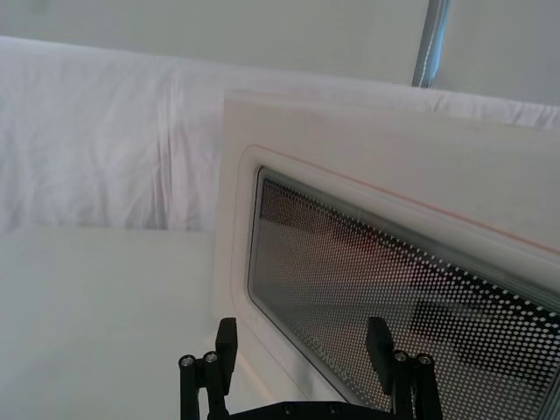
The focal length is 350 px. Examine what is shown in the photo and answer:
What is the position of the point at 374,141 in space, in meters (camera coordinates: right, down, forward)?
(0.048, -0.037, 0.183)

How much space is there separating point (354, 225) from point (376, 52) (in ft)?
2.82

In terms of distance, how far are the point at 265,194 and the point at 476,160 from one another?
0.557 ft

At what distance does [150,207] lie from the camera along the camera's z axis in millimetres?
694

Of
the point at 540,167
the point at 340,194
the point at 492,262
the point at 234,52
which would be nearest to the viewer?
the point at 540,167

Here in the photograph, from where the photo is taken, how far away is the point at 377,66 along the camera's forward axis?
3.066 feet

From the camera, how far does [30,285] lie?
43.6cm

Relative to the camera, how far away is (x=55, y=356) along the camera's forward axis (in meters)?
0.34

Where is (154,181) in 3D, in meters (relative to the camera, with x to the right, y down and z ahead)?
(-0.250, -0.057, 0.677)

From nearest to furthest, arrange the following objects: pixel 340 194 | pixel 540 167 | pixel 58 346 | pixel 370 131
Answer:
pixel 540 167 < pixel 370 131 < pixel 340 194 < pixel 58 346

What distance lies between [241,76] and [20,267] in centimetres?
46.7

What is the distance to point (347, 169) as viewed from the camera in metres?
0.20

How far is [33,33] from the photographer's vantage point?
78.1 centimetres

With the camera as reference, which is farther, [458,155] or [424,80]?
[424,80]

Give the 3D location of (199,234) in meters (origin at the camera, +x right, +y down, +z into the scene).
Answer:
(-0.151, 0.043, 0.635)

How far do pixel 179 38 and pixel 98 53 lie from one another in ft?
0.97

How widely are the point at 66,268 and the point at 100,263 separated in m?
0.04

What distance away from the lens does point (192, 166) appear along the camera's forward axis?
679mm

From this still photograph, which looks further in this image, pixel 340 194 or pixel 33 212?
pixel 33 212

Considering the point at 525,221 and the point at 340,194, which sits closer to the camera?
the point at 525,221

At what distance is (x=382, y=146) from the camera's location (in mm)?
179

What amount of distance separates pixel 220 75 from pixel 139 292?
41.0 cm

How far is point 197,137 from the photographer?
2.172ft
